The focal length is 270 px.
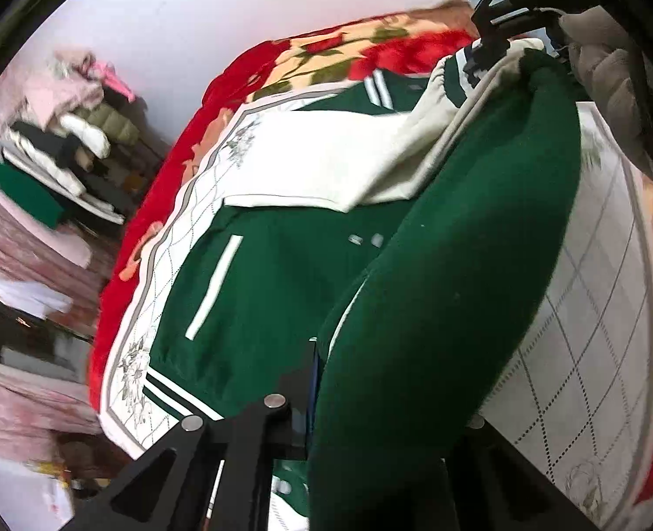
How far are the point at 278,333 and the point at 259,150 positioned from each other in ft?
1.256

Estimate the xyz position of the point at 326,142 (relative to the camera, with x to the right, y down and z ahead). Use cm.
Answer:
(0.0, -21.3, 42.8)

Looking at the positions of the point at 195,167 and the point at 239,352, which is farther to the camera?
the point at 195,167

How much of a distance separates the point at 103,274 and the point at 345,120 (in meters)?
1.775

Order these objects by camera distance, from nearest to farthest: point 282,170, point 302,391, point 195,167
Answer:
point 302,391 < point 282,170 < point 195,167

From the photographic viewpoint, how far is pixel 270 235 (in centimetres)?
37.4

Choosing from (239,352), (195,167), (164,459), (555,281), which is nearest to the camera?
(164,459)

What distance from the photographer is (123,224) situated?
1136mm

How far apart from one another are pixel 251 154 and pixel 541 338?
572 millimetres

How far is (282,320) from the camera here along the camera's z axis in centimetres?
30.9

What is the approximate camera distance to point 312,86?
55.3cm

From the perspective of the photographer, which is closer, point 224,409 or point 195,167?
point 224,409

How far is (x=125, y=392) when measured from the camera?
373 mm

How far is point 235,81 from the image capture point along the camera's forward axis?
795 mm

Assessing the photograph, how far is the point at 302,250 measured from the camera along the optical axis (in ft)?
1.125

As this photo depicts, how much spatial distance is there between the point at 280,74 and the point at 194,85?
2.603 feet

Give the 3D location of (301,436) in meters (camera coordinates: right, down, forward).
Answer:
(-0.007, 0.045, 0.060)

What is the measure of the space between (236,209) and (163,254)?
20.7 centimetres

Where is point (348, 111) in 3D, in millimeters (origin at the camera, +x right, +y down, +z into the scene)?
(40, -291, 444)

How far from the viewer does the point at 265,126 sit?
1.770 feet

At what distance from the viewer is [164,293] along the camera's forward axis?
1.423 ft

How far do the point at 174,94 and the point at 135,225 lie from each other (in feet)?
3.487

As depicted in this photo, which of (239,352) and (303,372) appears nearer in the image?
(303,372)
